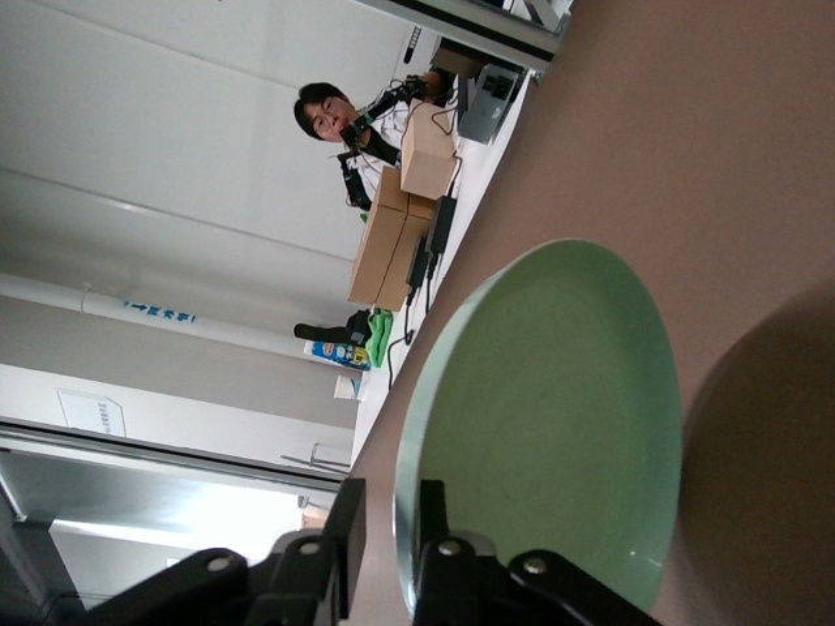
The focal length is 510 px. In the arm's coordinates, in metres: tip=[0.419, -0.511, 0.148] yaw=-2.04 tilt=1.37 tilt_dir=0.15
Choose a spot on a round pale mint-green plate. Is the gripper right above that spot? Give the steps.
Round pale mint-green plate: at (543, 416)
Where the gripper would land: (774, 564)
Error right in the picture ≈ 0.011 m, after correcting for the viewing angle (in raw pixels, the point is left of the landing spot)
Error up in the picture ≈ 0.043 m
Picture right, in the arm's axes = (cos(yaw), sin(yaw)) = (cos(-2.04), sin(-2.04)) = (-0.452, -0.892)
Picture up, in the arm's axes = (-sin(yaw), cos(yaw)) = (0.892, -0.452)
Move = error right * picture right + error up * picture up = 0.011 * (-0.452, -0.892) + 0.043 * (0.892, -0.452) = (0.033, -0.029) m
Goal = tip + move = (0.419, -0.511) + (0.033, -0.029) = (0.452, -0.540) m
Length of the move = sqrt(0.033^2 + (-0.029)^2) = 0.044 m
Lined up (within 0.02 m)? 0.044 >= 0.02, so no
